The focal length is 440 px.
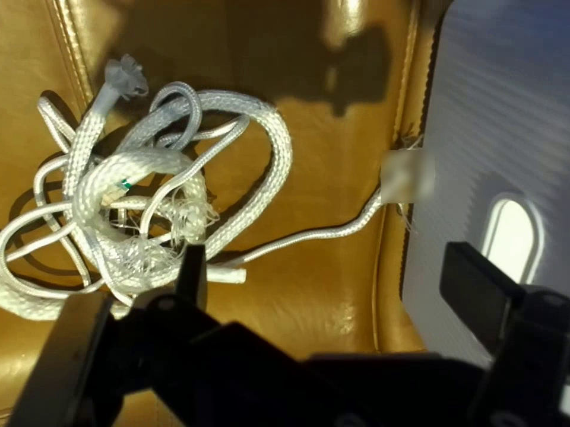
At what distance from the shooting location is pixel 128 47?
268 millimetres

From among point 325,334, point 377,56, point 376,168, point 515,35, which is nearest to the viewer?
point 515,35

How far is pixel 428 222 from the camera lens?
1.071 feet

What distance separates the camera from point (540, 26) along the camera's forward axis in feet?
0.705

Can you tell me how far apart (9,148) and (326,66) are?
0.223 meters

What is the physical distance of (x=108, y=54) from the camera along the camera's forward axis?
26.8cm

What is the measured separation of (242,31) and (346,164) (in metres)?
0.122

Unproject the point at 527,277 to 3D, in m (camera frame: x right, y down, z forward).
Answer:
(0.121, 0.032, 0.229)

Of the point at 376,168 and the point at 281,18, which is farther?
the point at 376,168

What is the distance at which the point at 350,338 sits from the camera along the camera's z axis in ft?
1.368

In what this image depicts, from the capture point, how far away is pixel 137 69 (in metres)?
0.268

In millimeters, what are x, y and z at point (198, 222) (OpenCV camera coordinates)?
(-64, 6, 317)

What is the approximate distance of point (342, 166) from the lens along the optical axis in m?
0.333

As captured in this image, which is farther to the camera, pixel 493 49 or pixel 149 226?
pixel 149 226

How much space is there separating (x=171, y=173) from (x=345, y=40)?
0.471 feet

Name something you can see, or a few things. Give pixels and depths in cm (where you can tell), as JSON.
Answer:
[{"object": "white box", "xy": [497, 118], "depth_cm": 24.2}, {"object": "tan leather chair seat", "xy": [320, 308], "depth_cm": 39.9}, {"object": "tangled white braided rope", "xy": [279, 143]}]

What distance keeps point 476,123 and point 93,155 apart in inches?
9.57

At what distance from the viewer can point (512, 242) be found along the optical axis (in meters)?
0.242
